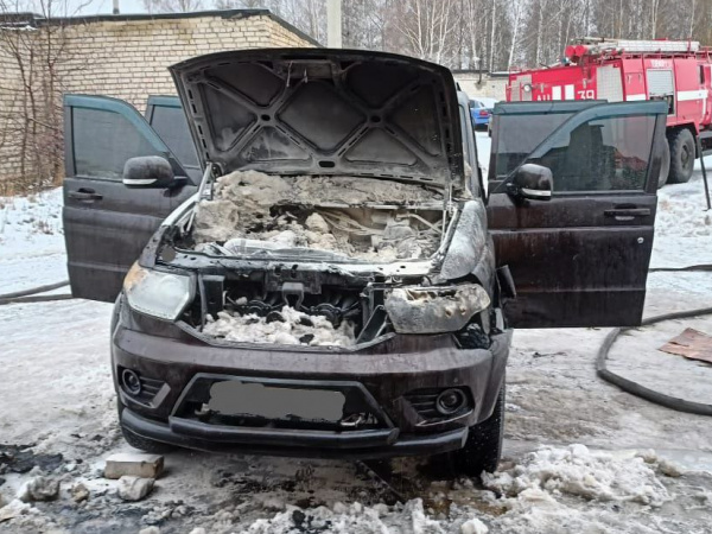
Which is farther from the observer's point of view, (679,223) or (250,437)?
(679,223)

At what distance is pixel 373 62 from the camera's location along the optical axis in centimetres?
335

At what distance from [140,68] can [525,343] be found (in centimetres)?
1243

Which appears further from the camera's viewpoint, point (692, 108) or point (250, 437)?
point (692, 108)

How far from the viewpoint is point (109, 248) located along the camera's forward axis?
4357 mm

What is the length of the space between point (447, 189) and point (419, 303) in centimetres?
117

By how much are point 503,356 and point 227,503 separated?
133 cm

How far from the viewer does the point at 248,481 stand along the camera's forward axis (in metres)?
2.99

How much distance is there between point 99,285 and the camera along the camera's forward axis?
4409mm

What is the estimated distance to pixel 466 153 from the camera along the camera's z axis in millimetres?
3822

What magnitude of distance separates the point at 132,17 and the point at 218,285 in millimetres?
13684

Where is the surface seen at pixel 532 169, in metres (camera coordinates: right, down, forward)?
(0.97, -0.54, 3.61)

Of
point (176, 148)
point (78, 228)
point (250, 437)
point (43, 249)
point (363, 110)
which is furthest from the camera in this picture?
point (43, 249)

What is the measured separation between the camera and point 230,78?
145 inches

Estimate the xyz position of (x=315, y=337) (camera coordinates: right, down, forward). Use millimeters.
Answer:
(-163, 283, 2637)

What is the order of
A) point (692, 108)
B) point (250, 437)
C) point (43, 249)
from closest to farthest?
1. point (250, 437)
2. point (43, 249)
3. point (692, 108)

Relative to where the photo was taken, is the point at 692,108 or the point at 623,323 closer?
the point at 623,323

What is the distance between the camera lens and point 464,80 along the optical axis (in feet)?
127

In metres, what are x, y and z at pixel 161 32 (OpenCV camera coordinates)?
(-4.25, -5.14, 14.48)

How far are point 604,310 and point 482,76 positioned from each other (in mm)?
36669

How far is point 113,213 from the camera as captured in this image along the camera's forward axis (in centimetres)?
439

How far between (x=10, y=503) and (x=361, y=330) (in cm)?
164

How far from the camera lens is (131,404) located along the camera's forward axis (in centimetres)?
268
